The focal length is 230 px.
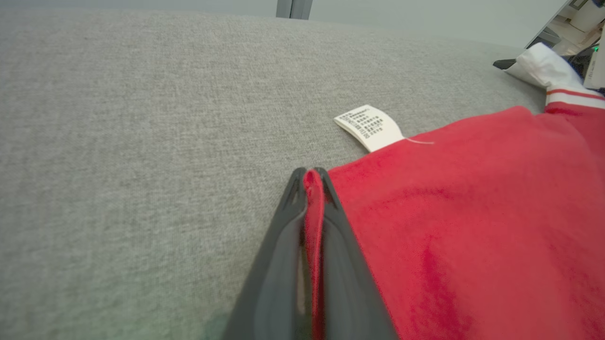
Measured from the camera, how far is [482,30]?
0.674m

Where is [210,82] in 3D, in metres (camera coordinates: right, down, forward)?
(-0.050, -0.048, 0.124)

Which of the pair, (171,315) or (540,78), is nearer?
(171,315)

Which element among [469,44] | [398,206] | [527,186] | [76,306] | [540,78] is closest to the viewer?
[76,306]

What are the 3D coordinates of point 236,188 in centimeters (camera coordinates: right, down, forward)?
(-2.6, 0.7, 9.2)

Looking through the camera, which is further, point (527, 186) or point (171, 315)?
point (527, 186)

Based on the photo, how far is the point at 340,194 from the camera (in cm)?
9.8

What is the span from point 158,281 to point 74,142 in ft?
0.222

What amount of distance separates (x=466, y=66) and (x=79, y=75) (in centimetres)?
28.9

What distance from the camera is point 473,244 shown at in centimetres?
9.6

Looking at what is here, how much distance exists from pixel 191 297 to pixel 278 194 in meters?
0.044

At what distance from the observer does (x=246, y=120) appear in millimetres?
112

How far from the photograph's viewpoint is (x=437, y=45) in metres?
0.227

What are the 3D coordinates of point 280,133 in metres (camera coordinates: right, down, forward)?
(-0.010, -0.018, 0.112)

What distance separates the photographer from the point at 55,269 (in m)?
0.065

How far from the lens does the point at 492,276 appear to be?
0.089 meters

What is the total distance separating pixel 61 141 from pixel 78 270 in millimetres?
55

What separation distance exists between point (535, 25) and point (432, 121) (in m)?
1.039

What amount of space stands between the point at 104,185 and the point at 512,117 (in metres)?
0.240

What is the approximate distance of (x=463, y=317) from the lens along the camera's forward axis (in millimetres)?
78

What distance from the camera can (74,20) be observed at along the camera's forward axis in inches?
5.53

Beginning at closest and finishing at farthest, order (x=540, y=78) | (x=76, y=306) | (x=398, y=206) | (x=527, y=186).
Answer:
1. (x=76, y=306)
2. (x=398, y=206)
3. (x=527, y=186)
4. (x=540, y=78)

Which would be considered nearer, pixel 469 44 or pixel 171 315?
pixel 171 315
